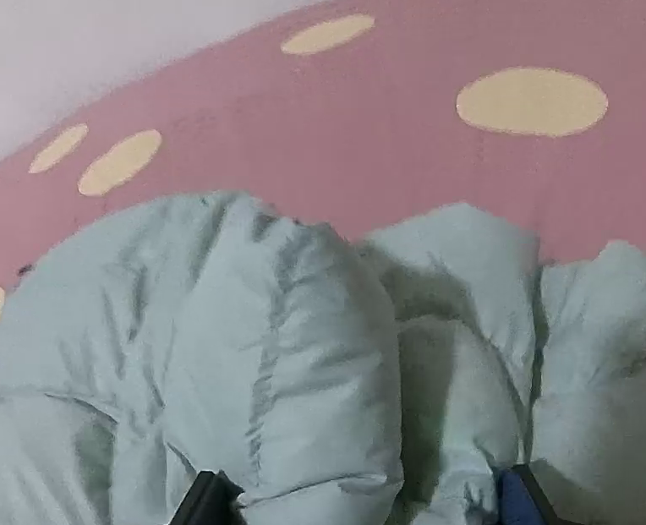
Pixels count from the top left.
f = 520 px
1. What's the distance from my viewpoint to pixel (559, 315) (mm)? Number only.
136
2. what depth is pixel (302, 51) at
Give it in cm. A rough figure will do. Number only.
53
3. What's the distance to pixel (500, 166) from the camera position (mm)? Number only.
289
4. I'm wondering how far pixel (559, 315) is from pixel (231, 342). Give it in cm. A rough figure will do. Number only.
9
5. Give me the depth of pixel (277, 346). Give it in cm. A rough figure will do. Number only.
11
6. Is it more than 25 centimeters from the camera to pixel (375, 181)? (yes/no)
Yes
